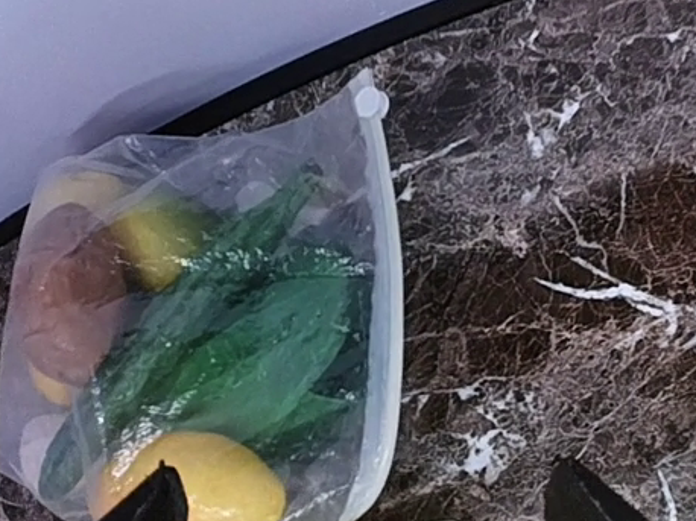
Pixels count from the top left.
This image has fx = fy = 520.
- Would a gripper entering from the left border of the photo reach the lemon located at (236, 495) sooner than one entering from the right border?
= yes
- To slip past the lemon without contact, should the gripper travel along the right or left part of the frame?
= right
